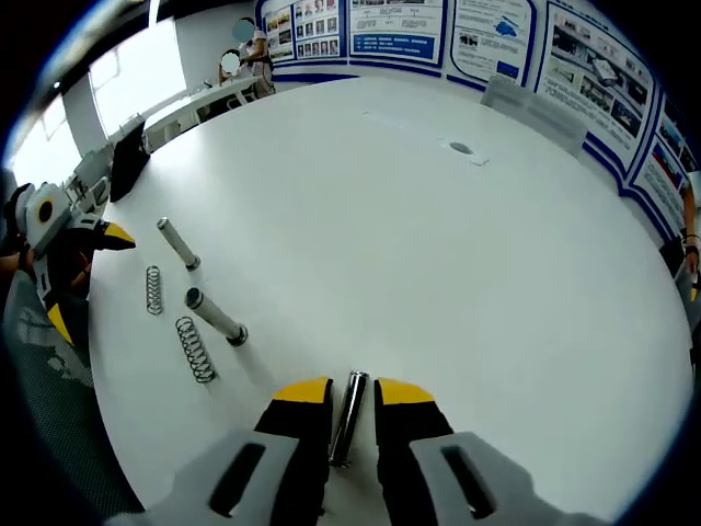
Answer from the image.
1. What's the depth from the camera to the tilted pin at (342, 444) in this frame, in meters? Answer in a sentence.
From the lens, the tilted pin at (342, 444) is about 0.101 meters away.
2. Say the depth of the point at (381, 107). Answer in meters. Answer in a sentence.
In this image, the depth of the point at (381, 107) is roughly 0.430 meters.
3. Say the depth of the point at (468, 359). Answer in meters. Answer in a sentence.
The point at (468, 359) appears at a camera distance of 0.134 meters.
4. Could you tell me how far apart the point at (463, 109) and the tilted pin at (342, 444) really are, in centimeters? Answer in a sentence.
The vector from the point at (463, 109) to the tilted pin at (342, 444) has a length of 77.2 centimeters.
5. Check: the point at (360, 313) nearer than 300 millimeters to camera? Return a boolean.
true
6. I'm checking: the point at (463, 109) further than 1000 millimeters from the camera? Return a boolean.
false
